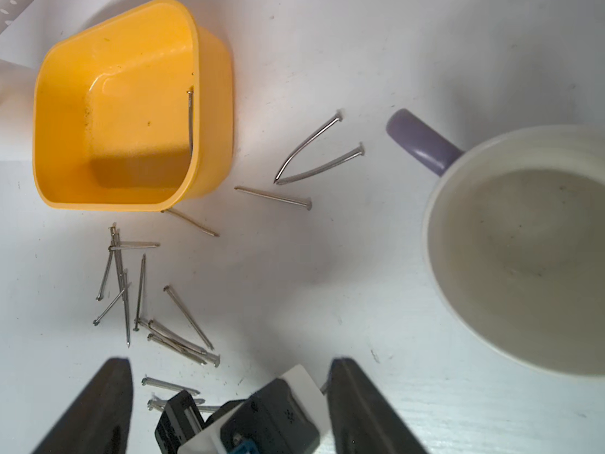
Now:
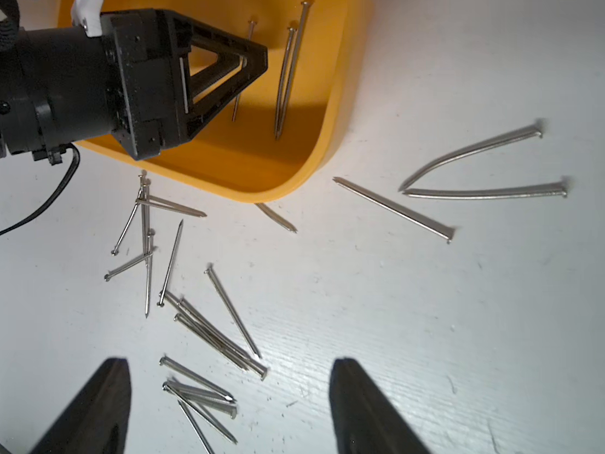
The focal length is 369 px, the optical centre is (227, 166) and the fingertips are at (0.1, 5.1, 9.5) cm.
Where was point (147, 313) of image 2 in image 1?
[128, 343]
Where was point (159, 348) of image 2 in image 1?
[140, 371]
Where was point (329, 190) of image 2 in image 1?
[234, 197]
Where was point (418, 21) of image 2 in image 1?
[261, 68]
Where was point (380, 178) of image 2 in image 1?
[261, 178]
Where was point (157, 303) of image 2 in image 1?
[134, 330]
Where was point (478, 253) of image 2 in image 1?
[329, 211]
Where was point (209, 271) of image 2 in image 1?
[168, 289]
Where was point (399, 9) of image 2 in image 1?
[249, 63]
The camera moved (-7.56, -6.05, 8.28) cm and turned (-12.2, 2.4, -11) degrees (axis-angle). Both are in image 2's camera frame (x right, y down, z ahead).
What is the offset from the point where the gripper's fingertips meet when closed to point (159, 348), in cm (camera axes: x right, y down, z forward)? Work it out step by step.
Same point in image 1: (140, 371)
Lens distortion: small
With the camera's turn undone = (140, 371) rotated by (12.2, -2.4, 11) degrees = (104, 260)
Disparity in y = 260 - 348 = -88 px
Pixels from centre = 260 - 166 = 94 px
Depth = (focal length * move down - pixels from centre * move ahead) / disparity = (369 * (-6.05) - 94 * 8.28) / (-88) = (-2232.45 - 778.32) / (-88) = -3010.77 / (-88) = 34.2 cm
Right of the camera ~ -6.3 cm
Down from the camera ~ 15.7 cm
From the fingertips = (right, down, depth) - fingertips = (-6.3, 15.7, 34.2) - (0.1, 5.1, 9.5) = (-6.4, 10.6, 24.7) cm
Is that point where the fingertips would close? no
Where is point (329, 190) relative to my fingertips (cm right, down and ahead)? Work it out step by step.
Same point in image 1: (234, 197)
Lens distortion: small
With the camera's turn undone = (234, 197) rotated by (12.2, -2.4, 11) degrees = (220, 118)
Disparity in x = 220 - 329 = -109 px
Pixels from centre = 220 - 227 = -7 px
Depth = (focal length * move right - pixels from centre * move ahead) / disparity = (369 * (-7.56) - (-7) * 8.28) / (-109) = (-2789.64 - (-57.96)) / (-109) = -2731.68 / (-109) = 25.1 cm
Right of the camera = (x - centre x) * depth / focal length = (329 - 227) * 25.1 / 369 = 6.9 cm
Down from the camera = (y - centre y) * depth / focal length = (190 - 166) * 25.1 / 369 = 1.6 cm
From the fingertips = (right, down, depth) - fingertips = (6.9, 1.6, 25.1) - (0.1, 5.1, 9.5) = (6.8, -3.5, 15.6) cm
Is that point where the fingertips would close? no
